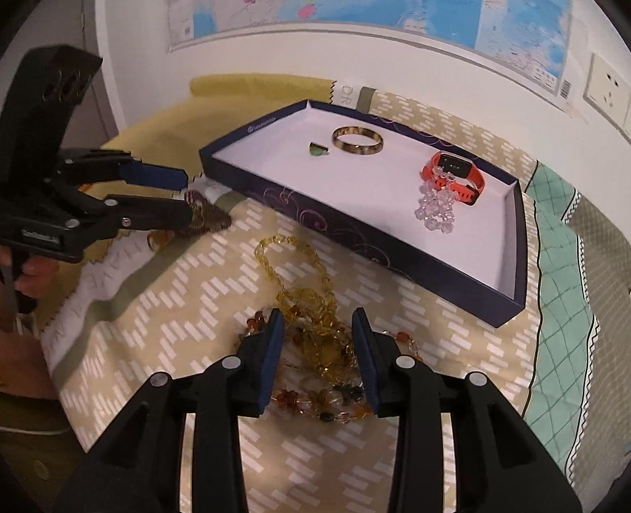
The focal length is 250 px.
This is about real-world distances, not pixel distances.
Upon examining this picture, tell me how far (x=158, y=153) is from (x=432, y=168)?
13.54 inches

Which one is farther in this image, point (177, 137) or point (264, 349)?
point (177, 137)

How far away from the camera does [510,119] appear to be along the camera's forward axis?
0.227m

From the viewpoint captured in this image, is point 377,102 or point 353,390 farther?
point 377,102

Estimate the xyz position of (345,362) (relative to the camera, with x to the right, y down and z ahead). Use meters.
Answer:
(0.016, 0.057, 0.124)

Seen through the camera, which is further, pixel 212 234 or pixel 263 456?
pixel 212 234

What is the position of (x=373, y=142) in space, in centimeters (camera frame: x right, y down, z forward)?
(7.1, -13.9, 27.4)

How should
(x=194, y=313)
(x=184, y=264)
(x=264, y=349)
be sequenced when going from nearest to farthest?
(x=264, y=349)
(x=194, y=313)
(x=184, y=264)

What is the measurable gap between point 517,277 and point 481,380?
0.399ft

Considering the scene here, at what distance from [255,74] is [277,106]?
0.130 meters

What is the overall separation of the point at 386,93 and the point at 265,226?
0.964 ft

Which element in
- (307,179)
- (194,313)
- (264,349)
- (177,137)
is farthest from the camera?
(177,137)

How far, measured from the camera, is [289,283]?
0.158 metres

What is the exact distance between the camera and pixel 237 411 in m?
0.063

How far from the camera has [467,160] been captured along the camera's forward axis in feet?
0.727

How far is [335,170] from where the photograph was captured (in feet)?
0.761

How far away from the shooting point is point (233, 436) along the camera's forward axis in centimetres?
4.7

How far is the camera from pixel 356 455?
0.094m

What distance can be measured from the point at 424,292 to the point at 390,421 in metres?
0.086

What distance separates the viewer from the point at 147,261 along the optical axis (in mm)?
164

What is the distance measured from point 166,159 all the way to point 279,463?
33.2cm

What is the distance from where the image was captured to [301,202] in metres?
0.170

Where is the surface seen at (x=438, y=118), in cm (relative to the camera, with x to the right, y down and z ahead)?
(17.6, -19.8, 28.3)
